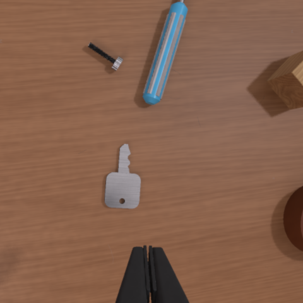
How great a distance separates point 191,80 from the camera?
0.249 meters

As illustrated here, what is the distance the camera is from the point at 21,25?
218 millimetres

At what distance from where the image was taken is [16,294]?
215 millimetres

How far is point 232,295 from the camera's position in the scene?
25.6 centimetres

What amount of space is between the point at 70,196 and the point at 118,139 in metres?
0.051

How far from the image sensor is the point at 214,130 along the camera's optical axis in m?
0.254

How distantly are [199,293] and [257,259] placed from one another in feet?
0.167

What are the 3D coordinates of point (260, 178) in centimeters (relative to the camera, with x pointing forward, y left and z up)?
(26.3, -8.1, -2.0)

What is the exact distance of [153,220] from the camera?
0.241 meters

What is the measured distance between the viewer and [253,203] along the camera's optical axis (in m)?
0.261

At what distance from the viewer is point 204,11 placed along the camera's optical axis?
25.3 centimetres

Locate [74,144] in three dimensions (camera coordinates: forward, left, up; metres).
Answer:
(0.227, 0.052, 0.005)
